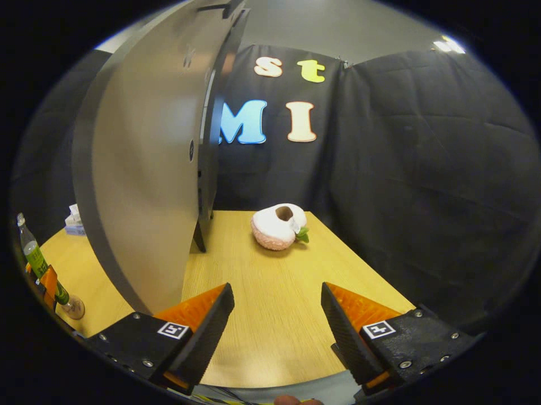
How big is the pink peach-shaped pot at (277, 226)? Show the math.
Physical size ~ 16.6 cm
Opposite edges: (253, 236), (306, 218)
Size in the image = sqrt((306 - 253)**2 + (236 - 218)**2) = 56 px
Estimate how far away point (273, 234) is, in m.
0.463
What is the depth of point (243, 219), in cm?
70.0
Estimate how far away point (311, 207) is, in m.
1.005
